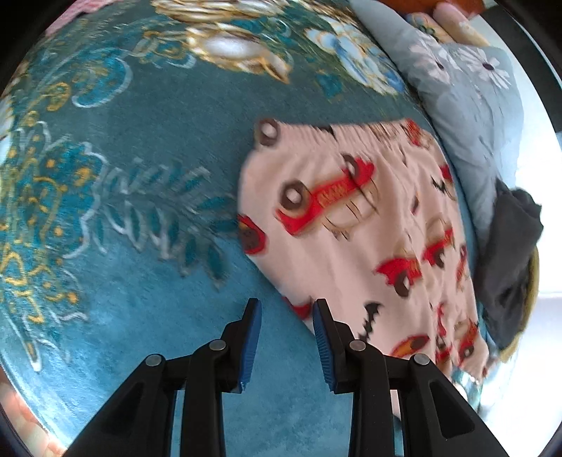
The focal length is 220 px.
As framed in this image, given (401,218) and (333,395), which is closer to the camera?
(333,395)

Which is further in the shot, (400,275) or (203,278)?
(400,275)

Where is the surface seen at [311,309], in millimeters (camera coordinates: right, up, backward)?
(18, -41, -136)

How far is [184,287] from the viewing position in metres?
0.113

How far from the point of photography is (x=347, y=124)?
178 mm

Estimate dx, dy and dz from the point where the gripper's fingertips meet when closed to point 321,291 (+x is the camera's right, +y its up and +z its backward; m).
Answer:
(0.026, 0.005, -0.011)

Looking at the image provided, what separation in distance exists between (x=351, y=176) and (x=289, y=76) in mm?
120

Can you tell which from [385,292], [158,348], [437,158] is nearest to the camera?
[158,348]

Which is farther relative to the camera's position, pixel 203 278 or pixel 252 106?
pixel 252 106

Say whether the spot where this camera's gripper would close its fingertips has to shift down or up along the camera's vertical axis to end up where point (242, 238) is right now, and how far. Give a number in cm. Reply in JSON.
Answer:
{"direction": "up", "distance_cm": 3.9}

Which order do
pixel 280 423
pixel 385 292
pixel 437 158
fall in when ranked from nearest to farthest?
pixel 280 423
pixel 385 292
pixel 437 158

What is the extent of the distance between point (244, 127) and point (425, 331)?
9.60 inches

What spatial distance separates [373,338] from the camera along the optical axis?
0.155 m

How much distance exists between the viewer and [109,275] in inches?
3.70

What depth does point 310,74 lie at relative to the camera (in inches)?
6.85

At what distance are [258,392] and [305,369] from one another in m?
0.038

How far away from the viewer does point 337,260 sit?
0.150 meters

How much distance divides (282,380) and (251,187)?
13.2cm

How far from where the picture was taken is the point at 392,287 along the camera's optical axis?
16.3 cm

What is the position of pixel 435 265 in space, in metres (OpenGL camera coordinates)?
(0.167, -0.021, -0.194)

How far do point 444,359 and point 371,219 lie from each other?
0.236 metres

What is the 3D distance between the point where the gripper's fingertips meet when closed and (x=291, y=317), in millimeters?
15

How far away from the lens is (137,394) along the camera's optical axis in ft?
0.161

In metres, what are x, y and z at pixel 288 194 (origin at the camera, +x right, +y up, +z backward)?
(0.003, 0.035, -0.142)

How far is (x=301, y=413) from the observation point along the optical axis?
0.431 feet

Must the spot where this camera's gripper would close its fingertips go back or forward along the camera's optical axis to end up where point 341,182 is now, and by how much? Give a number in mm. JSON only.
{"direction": "forward", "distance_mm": 29}

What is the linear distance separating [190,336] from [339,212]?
13.2cm
